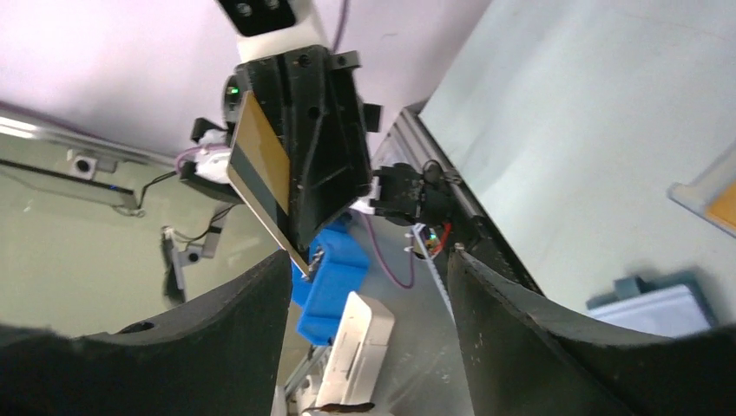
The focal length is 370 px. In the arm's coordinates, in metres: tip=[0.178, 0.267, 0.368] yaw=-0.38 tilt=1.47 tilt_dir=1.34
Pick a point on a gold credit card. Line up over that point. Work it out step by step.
Gold credit card: pixel (259, 159)
Going straight down, the gripper lands at: (715, 338)
Offset right in the picture ≈ -0.029 m
Offset up in the picture ≈ 0.046 m
Picture right, in the arm's axes = (cos(yaw), sin(yaw)) = (cos(-0.38), sin(-0.38)) = (0.929, -0.371)
Picture up, in the arm's axes = (-sin(yaw), cos(yaw)) = (0.371, 0.929)
Move = offset right · picture right + offset up · picture up = -0.029 · (0.929, -0.371) + 0.046 · (0.371, 0.929) = (-0.010, 0.053) m
Goal = tip + move = (0.178, 0.267) + (-0.010, 0.053) = (0.168, 0.320) m
Distance to move = √((-0.010)² + 0.053²) = 0.054 m
Lined up already (within 0.02 m)? 0.054 ≥ 0.02, so no
